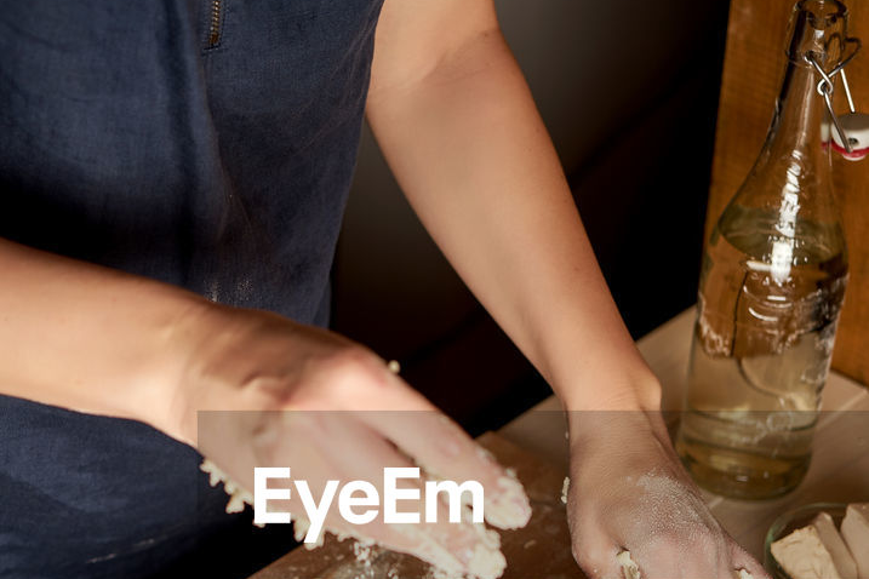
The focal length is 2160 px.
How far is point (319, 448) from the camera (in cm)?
83.1
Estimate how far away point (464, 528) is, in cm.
86.4
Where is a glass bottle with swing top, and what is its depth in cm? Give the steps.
Location: (775, 284)
Edge pixels: (732, 493), (825, 0)
Apparent size = √((825 - 732)² + (493 - 0)²) = 502 px
Real size ≈ 27.4 cm
Distance = focal length × real size / apparent size = 2160 × 27.4 / 502 = 117.9 cm
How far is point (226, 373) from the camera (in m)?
0.85
